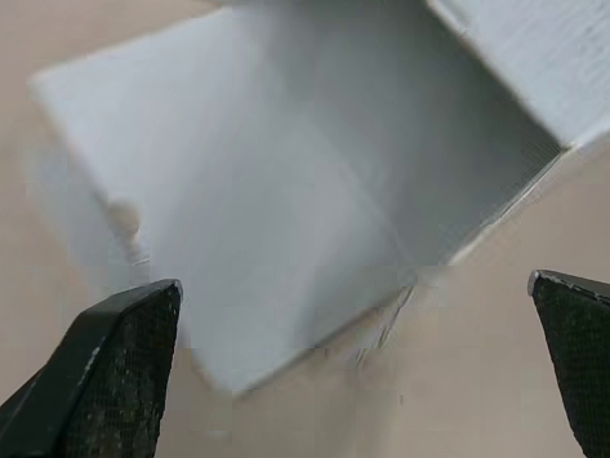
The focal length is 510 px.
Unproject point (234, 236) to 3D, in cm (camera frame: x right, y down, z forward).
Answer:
(-2.4, 0.3, 17.3)

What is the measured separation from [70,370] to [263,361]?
9.8 centimetres

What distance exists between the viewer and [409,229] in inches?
7.19

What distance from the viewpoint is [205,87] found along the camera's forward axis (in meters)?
0.198

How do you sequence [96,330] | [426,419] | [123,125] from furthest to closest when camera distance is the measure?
[123,125] > [426,419] > [96,330]

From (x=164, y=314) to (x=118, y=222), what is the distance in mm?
91

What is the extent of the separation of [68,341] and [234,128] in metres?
0.135

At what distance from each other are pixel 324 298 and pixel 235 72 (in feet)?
0.323

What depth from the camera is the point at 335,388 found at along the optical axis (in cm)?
15.6

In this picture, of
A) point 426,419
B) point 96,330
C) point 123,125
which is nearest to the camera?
point 96,330

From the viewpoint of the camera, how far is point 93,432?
62 mm

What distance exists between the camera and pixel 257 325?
161 mm

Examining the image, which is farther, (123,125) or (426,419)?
(123,125)

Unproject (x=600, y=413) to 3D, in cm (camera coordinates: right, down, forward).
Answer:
(4.6, 2.9, 7.6)

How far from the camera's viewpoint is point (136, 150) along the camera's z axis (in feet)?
0.599

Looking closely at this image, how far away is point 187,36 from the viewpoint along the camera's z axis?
20.7 centimetres

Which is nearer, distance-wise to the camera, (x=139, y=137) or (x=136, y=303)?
(x=136, y=303)

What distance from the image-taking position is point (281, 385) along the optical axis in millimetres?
155

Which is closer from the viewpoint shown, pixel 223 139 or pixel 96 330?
pixel 96 330

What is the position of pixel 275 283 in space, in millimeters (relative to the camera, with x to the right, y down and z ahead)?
(-10, 18, 167)

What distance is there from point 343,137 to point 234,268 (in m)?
0.069

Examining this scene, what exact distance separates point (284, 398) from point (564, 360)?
0.291 feet

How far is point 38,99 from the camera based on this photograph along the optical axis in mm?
187
